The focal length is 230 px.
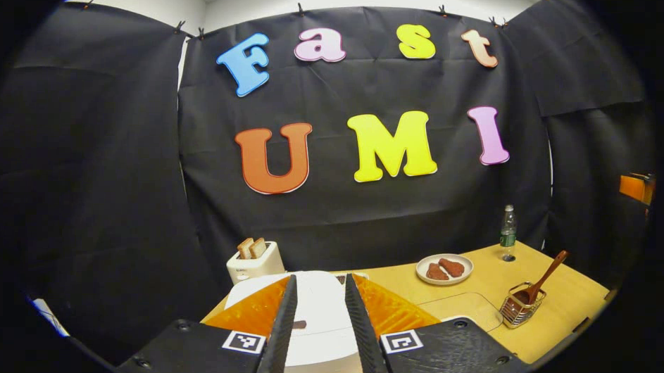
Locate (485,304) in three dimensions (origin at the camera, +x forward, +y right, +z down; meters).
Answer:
(0.386, 0.384, 0.339)

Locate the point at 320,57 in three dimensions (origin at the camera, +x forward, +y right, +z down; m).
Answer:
(0.802, -0.049, -0.619)

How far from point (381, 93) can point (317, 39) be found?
0.429m

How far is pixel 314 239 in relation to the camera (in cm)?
83.7

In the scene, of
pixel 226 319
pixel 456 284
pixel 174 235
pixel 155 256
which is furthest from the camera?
pixel 174 235

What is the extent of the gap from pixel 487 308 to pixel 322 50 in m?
1.169

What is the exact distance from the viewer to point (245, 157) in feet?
2.728

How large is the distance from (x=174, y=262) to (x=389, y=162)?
964mm

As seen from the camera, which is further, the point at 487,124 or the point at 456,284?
the point at 487,124

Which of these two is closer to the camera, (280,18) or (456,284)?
(456,284)

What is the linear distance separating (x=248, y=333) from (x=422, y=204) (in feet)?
2.760

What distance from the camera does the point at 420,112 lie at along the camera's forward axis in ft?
2.617

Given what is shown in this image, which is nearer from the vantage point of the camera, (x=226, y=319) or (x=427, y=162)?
(x=226, y=319)

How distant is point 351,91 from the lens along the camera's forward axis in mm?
814

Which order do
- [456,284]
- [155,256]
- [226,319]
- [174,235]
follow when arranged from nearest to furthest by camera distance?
[226,319]
[456,284]
[155,256]
[174,235]

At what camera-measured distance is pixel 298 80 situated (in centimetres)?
82.1

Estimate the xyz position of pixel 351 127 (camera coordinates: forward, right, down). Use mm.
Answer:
(823, 73, -253)

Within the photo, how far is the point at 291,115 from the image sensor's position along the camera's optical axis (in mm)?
831

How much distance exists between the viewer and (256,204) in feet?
2.753

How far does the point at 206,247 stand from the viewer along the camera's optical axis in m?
0.843

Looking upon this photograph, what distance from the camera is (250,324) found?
0.069m

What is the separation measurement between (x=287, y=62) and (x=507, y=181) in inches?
44.41

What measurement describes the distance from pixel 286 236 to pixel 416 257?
53.2cm
